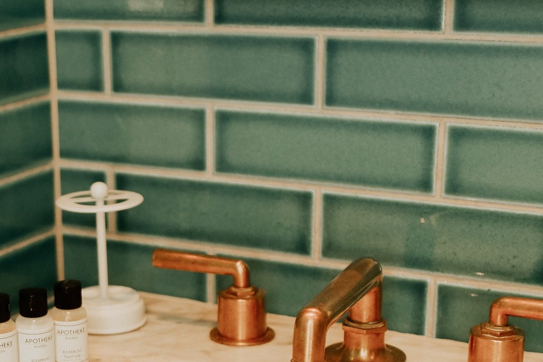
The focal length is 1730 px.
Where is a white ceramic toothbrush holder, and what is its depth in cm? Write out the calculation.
Position in the image: (106, 294)
Edge pixels: (94, 183), (117, 332)
Apparent size = sqrt((117 - 94)^2 + (332 - 183)^2) = 151 px
Real size: about 13.3 cm
Distance from the camera = focal length * real size / apparent size = 1730 * 13.3 / 151 = 152.4 cm
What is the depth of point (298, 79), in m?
1.483
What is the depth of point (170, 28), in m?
1.533
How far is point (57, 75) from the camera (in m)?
1.605
